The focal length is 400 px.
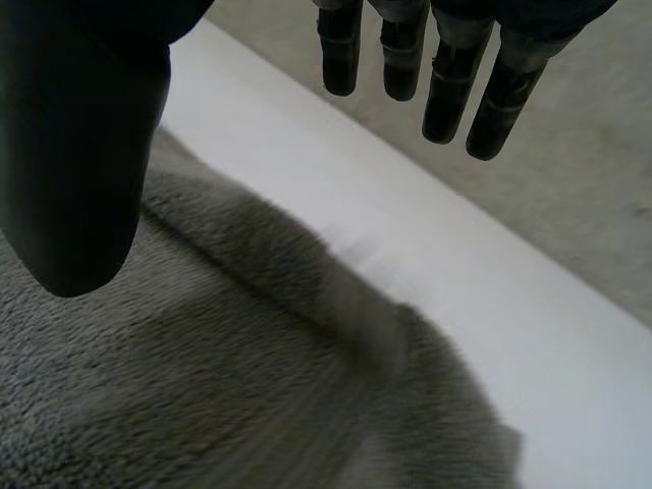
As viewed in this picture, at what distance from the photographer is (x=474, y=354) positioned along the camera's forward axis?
0.264m

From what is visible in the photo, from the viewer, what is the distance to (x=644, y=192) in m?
0.461

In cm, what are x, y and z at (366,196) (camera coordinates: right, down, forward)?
(4.5, -4.6, 41.2)

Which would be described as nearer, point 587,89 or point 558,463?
point 558,463

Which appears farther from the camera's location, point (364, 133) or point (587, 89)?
point (364, 133)

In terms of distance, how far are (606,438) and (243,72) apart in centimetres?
55.1

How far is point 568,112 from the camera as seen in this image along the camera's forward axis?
47.7 cm

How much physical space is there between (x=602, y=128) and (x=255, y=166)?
0.406 m

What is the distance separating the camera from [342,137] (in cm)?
53.1

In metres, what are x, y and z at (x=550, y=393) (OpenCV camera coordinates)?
(0.150, 0.100, 0.261)

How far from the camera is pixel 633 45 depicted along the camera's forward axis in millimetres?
433

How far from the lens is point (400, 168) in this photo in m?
0.540

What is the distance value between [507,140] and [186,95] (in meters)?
0.395

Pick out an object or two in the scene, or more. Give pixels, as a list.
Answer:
- towel [204,376]

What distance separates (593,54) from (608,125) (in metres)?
0.083

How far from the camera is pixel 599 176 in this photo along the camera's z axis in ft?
1.570

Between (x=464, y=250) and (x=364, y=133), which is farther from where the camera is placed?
(x=364, y=133)

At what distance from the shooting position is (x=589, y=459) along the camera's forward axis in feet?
0.732
